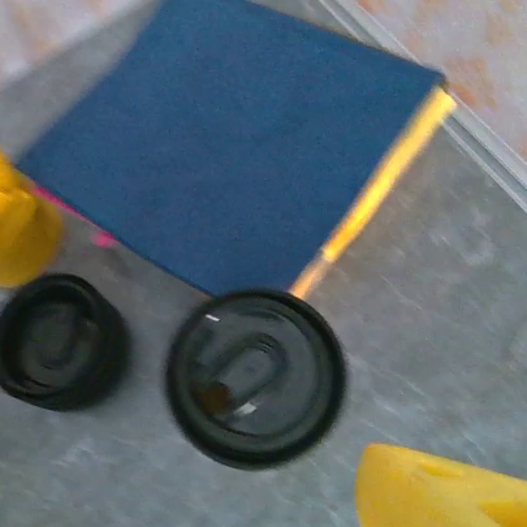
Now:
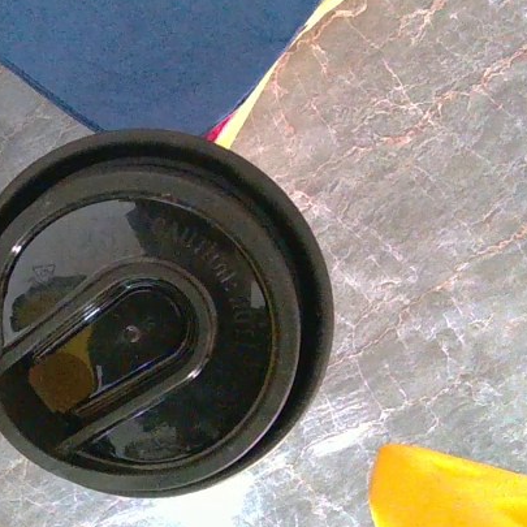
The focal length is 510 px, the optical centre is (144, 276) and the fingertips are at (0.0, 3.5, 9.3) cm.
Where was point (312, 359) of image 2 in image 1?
[339, 398]
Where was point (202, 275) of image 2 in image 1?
[282, 341]
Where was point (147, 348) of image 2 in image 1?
[257, 378]
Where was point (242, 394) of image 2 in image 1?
[305, 395]
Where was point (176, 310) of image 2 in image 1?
[270, 359]
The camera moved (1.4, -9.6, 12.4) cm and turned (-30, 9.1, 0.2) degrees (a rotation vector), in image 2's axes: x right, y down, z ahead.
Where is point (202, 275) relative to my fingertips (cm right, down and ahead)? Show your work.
Match in image 1: (282, 341)
Lens distortion: small
Without the rotation = (282, 341) rotated by (30, -9.1, -0.2) degrees = (203, 64)
Disparity in y = 64 − 275 = -211 px
Pixels from centre = 64 − 276 = -212 px
Depth = (focal length × move down − pixels from centre × move ahead) ÷ disparity = (510 × (-9.6) − (-212) × 12.4) ÷ (-211) = (-4896 − (-2628.8)) ÷ (-211) = -2267.2 ÷ (-211) = 10.7 cm
Right of the camera = (x − centre x) × depth ÷ focal length = (202 − 144) × 10.7 ÷ 510 = 1.2 cm
Down from the camera = (y − centre y) × depth ÷ focal length = (275 − 276) × 10.7 ÷ 510 = 0.0 cm
Offset = (right, down, depth) − fingertips = (1.2, 0.0, 10.7) − (0.0, 3.5, 9.3) = (1.2, -3.5, 1.4) cm
Between the fingers? no
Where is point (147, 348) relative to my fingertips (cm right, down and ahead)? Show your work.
Match in image 1: (257, 378)
Lens distortion: small
Without the rotation = (257, 378) rotated by (30, -9.1, -0.2) degrees = (175, 103)
Disparity in y = 103 − 348 = -245 px
Pixels from centre = 103 − 276 = -173 px
Depth = (focal length × move down − pixels from centre × move ahead) ÷ disparity = (510 × (-9.6) − (-173) × 12.4) ÷ (-245) = (-4896 − (-2145.2)) ÷ (-245) = -2750.8 ÷ (-245) = 11.2 cm
Right of the camera = (x − centre x) × depth ÷ focal length = (147 − 144) × 11.2 ÷ 510 = 0.1 cm
Down from the camera = (y − centre y) × depth ÷ focal length = (348 − 276) × 11.2 ÷ 510 = 1.6 cm
Offset = (right, down, depth) − fingertips = (0.1, 1.6, 11.2) − (0.0, 3.5, 9.3) = (0.1, -1.9, 1.9) cm
Between the fingers? no
